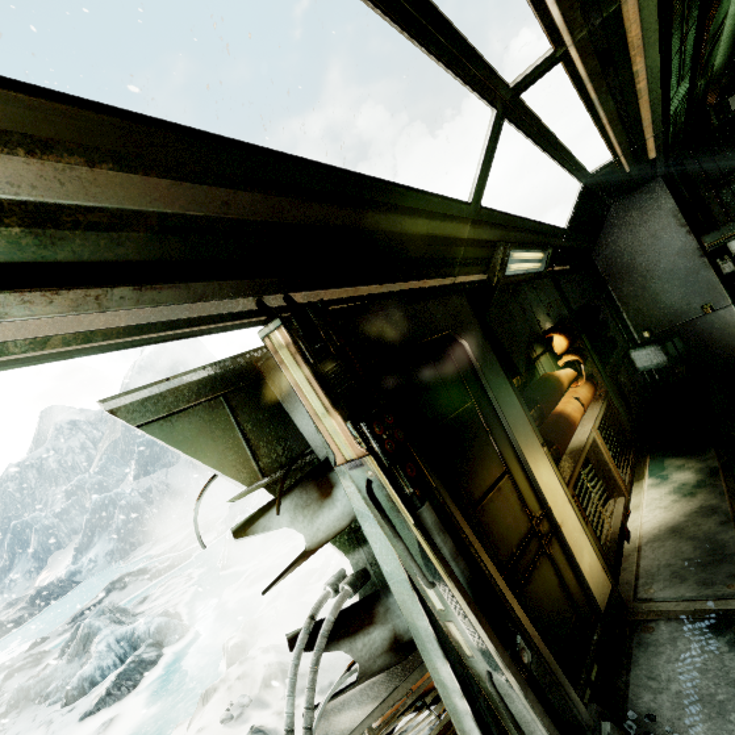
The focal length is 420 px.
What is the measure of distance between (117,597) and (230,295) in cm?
2199

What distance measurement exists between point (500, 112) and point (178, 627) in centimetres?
1241

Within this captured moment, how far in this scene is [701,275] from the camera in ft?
26.4

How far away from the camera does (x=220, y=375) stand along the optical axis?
2.22m

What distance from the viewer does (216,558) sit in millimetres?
18533

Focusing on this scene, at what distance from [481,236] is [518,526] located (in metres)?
2.21

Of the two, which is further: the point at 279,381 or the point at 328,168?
the point at 279,381

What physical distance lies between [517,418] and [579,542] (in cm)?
95

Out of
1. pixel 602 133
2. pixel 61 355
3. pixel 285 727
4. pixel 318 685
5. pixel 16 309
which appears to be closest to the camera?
pixel 16 309

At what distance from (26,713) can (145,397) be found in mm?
13065

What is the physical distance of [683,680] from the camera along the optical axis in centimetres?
242

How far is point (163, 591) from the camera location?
15551 mm

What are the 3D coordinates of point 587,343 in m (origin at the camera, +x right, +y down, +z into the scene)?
(3.13, -0.33, 6.12)

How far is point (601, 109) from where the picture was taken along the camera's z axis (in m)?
3.78

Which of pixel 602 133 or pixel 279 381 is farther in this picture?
pixel 602 133

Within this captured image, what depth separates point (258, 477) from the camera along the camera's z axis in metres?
2.17

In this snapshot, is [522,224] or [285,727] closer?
[285,727]

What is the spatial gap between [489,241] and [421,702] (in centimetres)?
368

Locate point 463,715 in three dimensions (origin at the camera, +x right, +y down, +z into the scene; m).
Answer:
(0.42, 1.52, 1.83)

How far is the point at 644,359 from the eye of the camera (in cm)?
790

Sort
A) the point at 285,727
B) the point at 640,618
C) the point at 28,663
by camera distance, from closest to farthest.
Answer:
the point at 285,727 → the point at 640,618 → the point at 28,663

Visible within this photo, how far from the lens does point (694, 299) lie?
818 cm

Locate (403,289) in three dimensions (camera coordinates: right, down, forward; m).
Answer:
(0.22, -0.49, 2.67)
